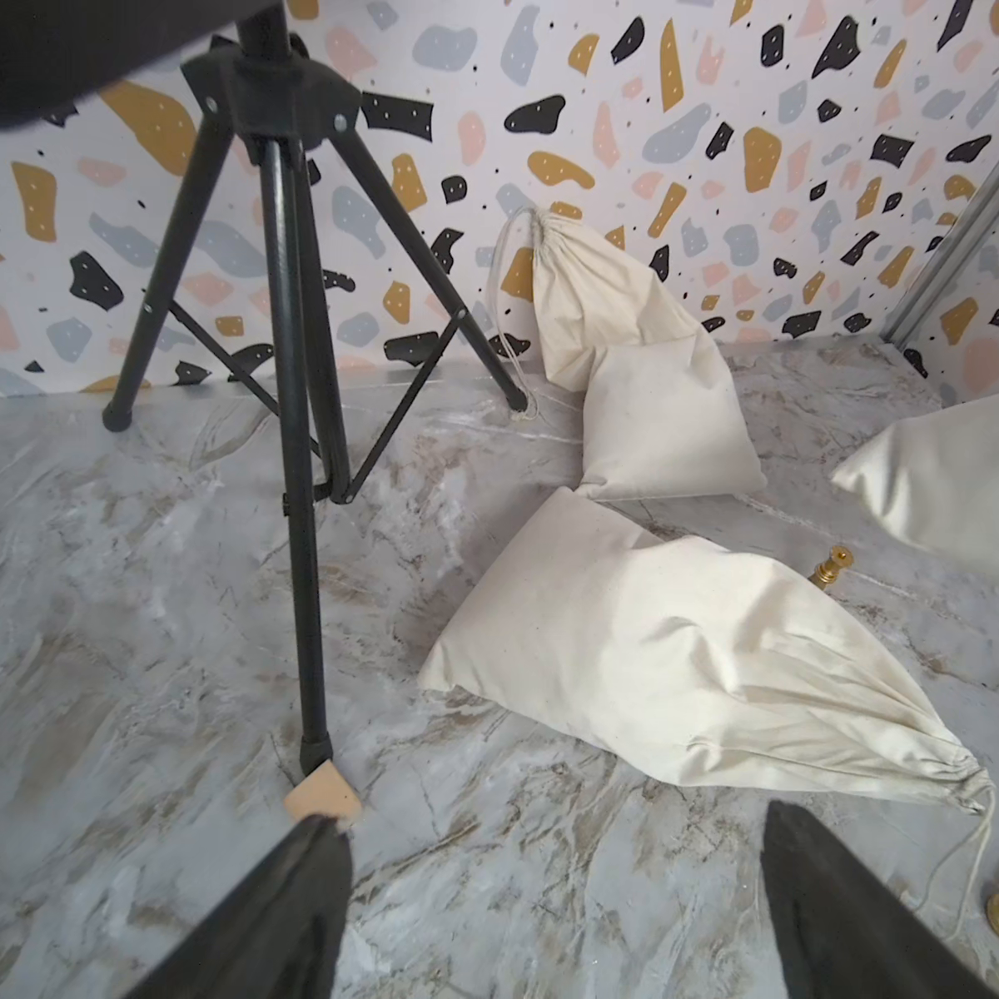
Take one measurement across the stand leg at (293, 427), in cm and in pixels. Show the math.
Physical size ≈ 29.4 cm
Endpoints: (279, 139), (311, 772)
Size in pixels = sqrt((311 - 279)^2 + (772 - 139)^2) = 634 px
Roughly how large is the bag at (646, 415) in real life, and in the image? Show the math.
Physical size ≈ 13.2 cm
Endpoints: (583, 420), (740, 410)
Size in pixels = sqrt((740 - 583)^2 + (420 - 410)^2) = 157 px
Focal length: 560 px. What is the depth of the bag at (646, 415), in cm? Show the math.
Distance = focal length * physical size / size in pixels = 560 * 13.2 / 157 = 47.1 cm
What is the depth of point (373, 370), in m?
0.535
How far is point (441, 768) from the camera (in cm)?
35.2
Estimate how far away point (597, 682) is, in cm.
32.1
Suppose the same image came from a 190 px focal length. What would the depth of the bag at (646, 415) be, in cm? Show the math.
Distance = focal length * physical size / size in pixels = 190 * 13.2 / 157 = 16.0 cm
